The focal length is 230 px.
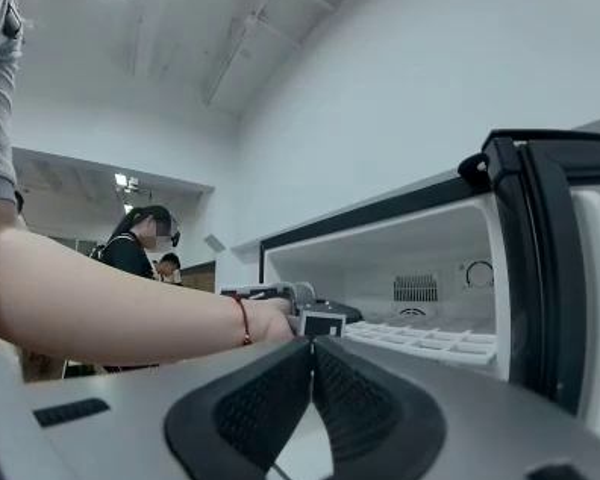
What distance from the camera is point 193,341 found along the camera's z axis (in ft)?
0.536

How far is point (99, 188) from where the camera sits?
3.926 metres

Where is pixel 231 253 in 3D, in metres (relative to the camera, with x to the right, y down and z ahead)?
(-0.702, 0.142, 2.293)

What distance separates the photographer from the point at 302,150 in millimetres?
1384

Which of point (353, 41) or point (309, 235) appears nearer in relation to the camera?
point (309, 235)

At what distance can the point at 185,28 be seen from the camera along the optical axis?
153.7cm

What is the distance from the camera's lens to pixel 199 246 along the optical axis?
10.867 feet

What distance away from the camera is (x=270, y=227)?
1.627m

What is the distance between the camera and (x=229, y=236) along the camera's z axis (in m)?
2.320

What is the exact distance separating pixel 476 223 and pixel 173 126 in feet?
9.039

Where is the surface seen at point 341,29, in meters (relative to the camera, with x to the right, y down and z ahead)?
(0.264, -1.392, 1.159)

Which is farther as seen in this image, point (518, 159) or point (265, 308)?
point (265, 308)

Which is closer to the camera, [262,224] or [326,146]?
[326,146]

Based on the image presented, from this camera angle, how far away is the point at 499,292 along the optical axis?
0.434 feet

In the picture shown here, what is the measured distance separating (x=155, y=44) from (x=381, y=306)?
113.53 inches

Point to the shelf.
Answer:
(435, 338)

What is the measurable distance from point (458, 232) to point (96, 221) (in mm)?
5827

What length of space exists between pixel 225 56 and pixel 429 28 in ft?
6.587
